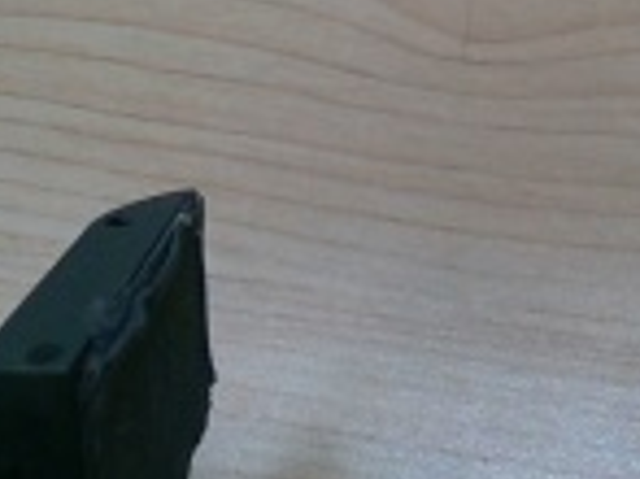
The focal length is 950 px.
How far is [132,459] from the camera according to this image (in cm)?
7.8

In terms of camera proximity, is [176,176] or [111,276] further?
[176,176]

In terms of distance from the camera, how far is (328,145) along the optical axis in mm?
147

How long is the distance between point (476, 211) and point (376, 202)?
0.015m

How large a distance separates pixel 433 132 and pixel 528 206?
0.78 inches

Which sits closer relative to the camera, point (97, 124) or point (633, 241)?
point (633, 241)

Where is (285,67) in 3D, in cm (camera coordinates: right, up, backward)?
(-0.5, 2.9, -15.7)

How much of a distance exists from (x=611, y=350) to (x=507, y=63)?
5.1 centimetres

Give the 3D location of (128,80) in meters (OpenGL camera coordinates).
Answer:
(-0.032, 0.027, -0.163)

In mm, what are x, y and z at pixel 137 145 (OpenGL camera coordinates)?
(-29, 15, -156)

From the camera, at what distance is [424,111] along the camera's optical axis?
147mm

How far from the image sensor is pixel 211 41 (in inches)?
6.46

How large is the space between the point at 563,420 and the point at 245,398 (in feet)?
0.137

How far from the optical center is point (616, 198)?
0.432 feet

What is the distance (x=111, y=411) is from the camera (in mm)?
73

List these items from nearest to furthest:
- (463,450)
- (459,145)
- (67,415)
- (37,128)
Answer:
1. (67,415)
2. (463,450)
3. (459,145)
4. (37,128)

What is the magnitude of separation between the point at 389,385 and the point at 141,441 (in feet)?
0.169

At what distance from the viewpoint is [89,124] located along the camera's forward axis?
6.31 inches

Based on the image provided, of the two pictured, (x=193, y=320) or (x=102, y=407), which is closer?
(x=102, y=407)

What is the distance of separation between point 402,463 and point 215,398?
0.027 metres

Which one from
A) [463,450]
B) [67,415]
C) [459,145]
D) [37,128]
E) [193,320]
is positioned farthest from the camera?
[37,128]

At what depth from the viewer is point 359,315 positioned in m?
0.131

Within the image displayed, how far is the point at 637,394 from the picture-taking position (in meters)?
0.117
